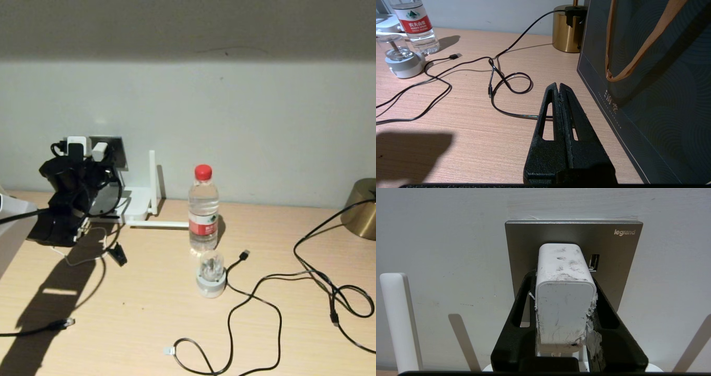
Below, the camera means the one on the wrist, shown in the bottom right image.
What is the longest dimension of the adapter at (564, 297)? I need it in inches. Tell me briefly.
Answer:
The length of the adapter at (564, 297) is about 2.8 in.
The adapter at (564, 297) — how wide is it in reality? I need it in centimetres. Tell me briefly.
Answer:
The breadth of the adapter at (564, 297) is about 3.2 cm.
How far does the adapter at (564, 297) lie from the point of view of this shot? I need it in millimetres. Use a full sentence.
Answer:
The distance from the camera to the adapter at (564, 297) is 89 mm.
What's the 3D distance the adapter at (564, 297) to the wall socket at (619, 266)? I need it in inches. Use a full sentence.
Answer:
The vector from the adapter at (564, 297) to the wall socket at (619, 266) has a length of 2.4 in.
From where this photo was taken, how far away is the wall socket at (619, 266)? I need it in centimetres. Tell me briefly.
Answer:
The depth of the wall socket at (619, 266) is 12.5 cm.
